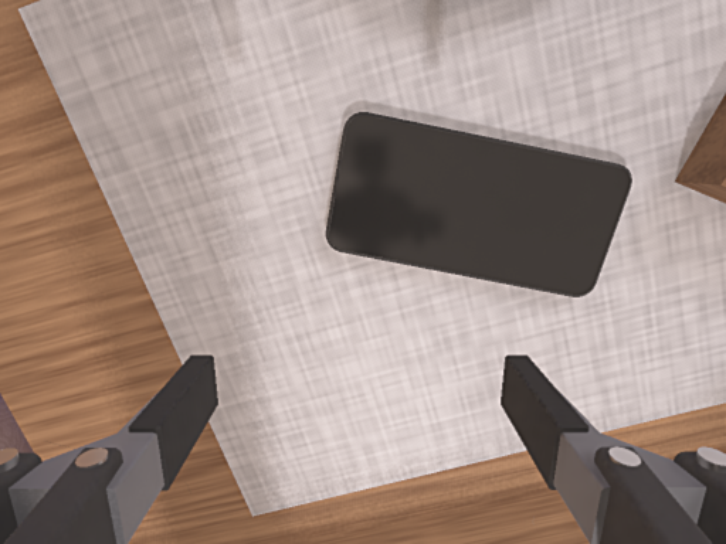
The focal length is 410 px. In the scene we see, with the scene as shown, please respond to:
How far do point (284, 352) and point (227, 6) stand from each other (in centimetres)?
17.8

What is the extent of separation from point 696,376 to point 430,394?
154 millimetres

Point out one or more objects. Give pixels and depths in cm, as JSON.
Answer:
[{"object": "phone", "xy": [474, 204], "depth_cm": 20.6}]

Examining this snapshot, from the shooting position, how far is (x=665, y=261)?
220 millimetres

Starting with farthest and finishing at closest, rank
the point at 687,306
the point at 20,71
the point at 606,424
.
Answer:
the point at 606,424 → the point at 687,306 → the point at 20,71

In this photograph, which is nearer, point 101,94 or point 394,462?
point 101,94

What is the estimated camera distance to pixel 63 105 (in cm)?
20.5

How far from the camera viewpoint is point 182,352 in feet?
0.785

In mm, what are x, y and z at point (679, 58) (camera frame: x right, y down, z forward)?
(150, -101, 195)

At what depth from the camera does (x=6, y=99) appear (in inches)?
8.07

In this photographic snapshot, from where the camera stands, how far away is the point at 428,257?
0.701ft

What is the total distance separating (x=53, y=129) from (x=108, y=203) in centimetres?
4.3

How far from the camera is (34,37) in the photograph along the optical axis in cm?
19.7

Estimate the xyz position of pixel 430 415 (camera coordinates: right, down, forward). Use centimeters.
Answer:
(4.1, 8.7, 24.8)

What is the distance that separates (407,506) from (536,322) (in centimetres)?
14.5

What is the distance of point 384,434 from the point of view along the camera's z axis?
0.825 feet

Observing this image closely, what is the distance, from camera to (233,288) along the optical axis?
9.00 inches

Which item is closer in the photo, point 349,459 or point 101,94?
point 101,94
